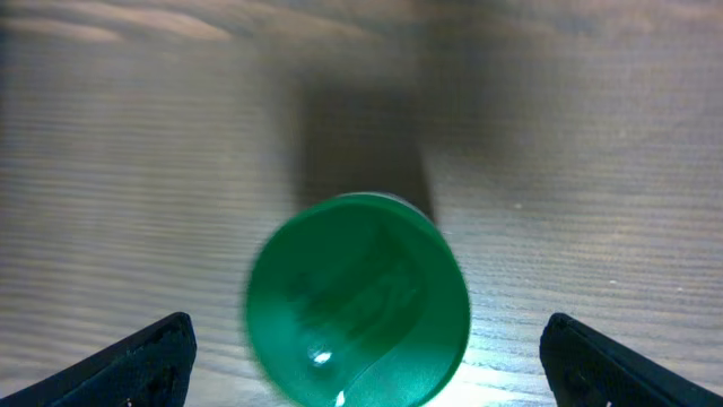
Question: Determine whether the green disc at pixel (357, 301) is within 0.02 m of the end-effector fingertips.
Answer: yes

